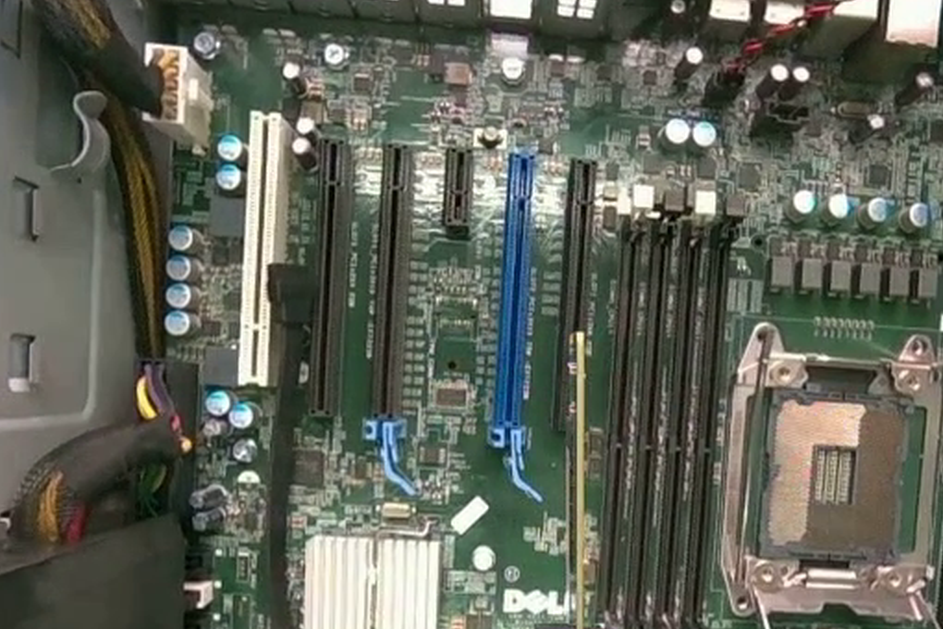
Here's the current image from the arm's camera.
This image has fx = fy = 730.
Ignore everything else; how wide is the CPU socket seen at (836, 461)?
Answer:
~7.6 centimetres
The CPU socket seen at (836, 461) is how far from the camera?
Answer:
~25.6 centimetres
